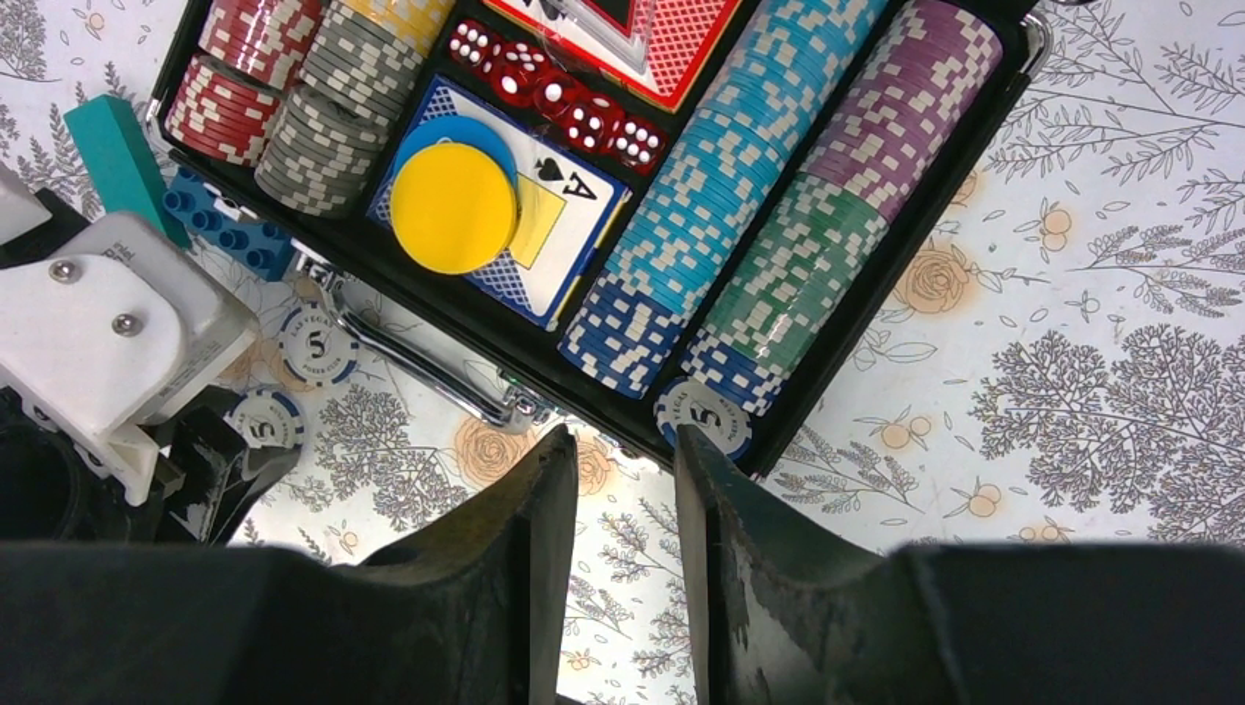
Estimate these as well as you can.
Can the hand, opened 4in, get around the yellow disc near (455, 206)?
yes
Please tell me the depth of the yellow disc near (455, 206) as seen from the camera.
about 24.5cm
